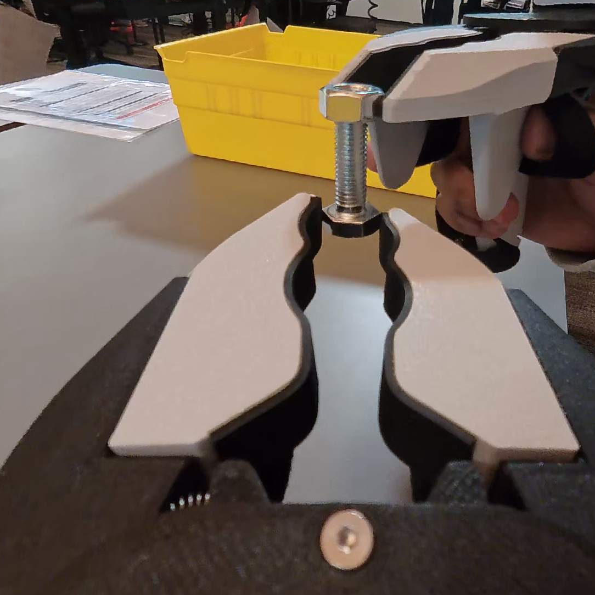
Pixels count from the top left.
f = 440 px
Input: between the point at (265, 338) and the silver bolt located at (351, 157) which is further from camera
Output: That's the silver bolt located at (351, 157).
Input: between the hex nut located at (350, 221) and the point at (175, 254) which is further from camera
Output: That's the point at (175, 254).
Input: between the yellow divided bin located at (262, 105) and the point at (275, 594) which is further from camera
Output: That's the yellow divided bin located at (262, 105).
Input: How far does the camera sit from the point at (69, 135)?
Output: Looks like 50.2 cm.
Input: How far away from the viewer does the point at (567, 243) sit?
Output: 21.0 cm.
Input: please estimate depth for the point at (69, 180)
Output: Looks like 41.4 cm.
